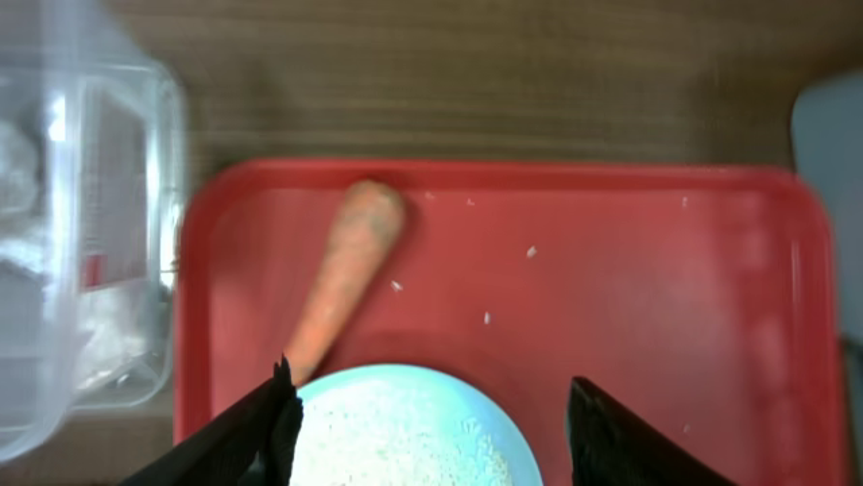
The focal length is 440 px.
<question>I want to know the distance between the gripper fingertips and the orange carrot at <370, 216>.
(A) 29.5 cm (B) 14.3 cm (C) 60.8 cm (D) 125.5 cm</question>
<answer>(B) 14.3 cm</answer>
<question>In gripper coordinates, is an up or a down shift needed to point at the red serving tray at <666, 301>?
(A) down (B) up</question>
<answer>(A) down</answer>
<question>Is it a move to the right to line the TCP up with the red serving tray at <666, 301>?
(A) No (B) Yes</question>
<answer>(B) Yes</answer>
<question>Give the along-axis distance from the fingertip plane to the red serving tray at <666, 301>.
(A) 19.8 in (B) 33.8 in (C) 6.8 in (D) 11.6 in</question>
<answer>(C) 6.8 in</answer>
